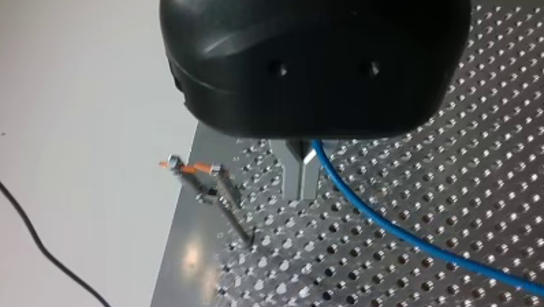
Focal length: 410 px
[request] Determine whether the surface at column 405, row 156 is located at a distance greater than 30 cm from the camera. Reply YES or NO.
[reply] YES
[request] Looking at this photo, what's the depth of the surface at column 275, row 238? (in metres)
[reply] 0.374 m
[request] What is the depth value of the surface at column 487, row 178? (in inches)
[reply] 14.9 in
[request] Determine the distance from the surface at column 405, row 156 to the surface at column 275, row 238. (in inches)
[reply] 5.7 in
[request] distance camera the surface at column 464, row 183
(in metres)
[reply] 0.377 m
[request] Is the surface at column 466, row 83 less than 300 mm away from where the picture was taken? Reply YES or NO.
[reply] NO
